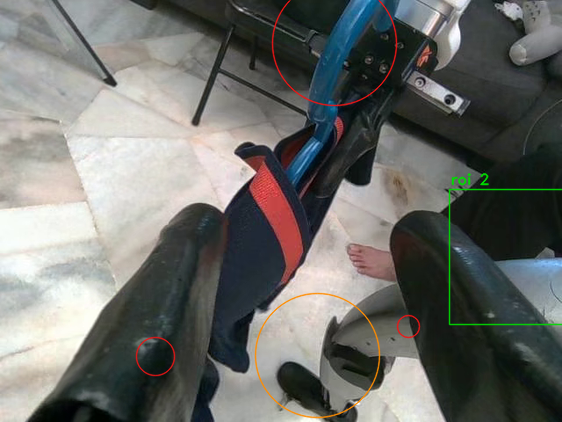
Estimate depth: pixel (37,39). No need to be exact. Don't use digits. One thousand one hundred thirty-two millimetres
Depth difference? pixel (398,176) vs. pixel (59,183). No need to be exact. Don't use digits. Three hundred ninety-seven millimetres
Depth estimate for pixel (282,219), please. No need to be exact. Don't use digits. One hundred sixty-seven millimetres
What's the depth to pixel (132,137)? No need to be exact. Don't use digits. One thousand seventeen millimetres
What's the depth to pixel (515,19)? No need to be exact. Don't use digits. One thousand one hundred eighty-six millimetres
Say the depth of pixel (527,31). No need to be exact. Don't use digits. One thousand one hundred thirty-nine millimetres
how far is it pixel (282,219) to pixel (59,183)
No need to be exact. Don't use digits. Nine hundred two millimetres
